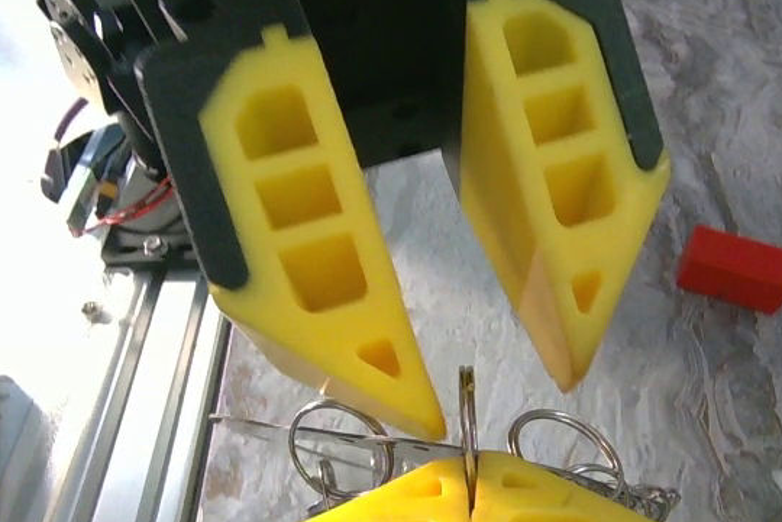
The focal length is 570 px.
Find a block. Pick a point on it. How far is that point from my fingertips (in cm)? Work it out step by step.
Where the fingertips would meet: pixel (470, 486), depth ~ 9.3 cm
Block: pixel (737, 270), depth ~ 32.6 cm
Forward = object depth - fingertip depth = 32.6 - 9.3 = 23.3 cm
Right of the fingertips ~ 15.7 cm
Down from the fingertips ~ -3.6 cm
Straight-line distance = sqrt(forward**2 + right**2 + down**2) = sqrt(23.3**2 + 15.7**2 + (-3.6)**2) = 28.3 cm
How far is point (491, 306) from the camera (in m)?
0.341
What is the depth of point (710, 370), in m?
0.319
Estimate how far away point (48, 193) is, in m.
0.389
